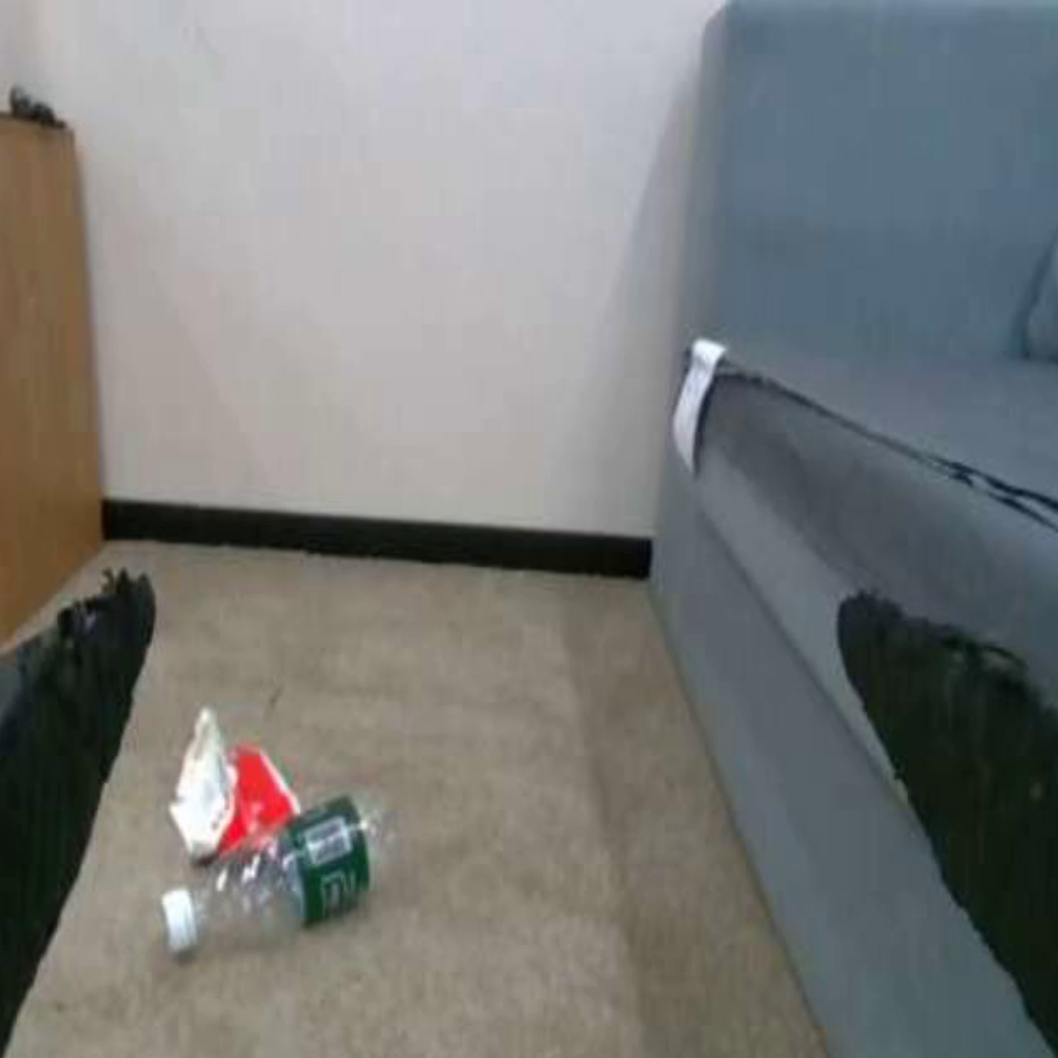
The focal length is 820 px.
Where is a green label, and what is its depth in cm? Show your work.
Pixel: (329, 841)
Edges: (298, 866), (367, 852)
Size in pixels = √((367 - 298)² + (866 - 852)²) = 70 px
Actual size ≈ 5.3 cm
Distance from the camera = focal length × actual size / size in pixels = 820 × 5.3 / 70 = 62.1 cm
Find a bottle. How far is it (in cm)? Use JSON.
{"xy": [289, 879], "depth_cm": 60.8}
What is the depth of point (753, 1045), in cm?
56.4
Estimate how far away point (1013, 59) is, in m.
0.866
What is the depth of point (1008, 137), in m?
0.877
